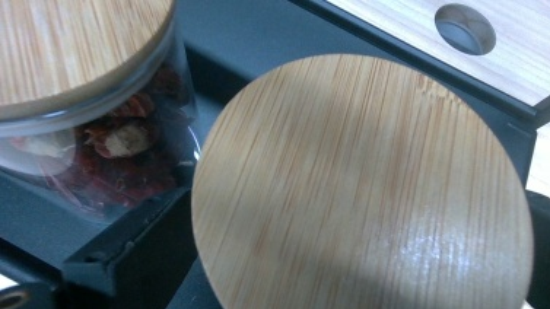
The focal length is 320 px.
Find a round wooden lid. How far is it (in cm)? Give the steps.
Location: (362, 217)
Endpoints: (193, 201), (525, 203)
Apparent size = √((525 - 193)² + (203 - 201)²) = 332 px
Physical size ≈ 5.6 cm
Distance from the camera = focal length · physical size / apparent size = 320 · 5.6 / 332 = 5.4 cm
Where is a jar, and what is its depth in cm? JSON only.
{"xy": [99, 143], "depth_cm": 8.0}
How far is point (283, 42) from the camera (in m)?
0.186
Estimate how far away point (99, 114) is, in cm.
6.9
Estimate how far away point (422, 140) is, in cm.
5.8
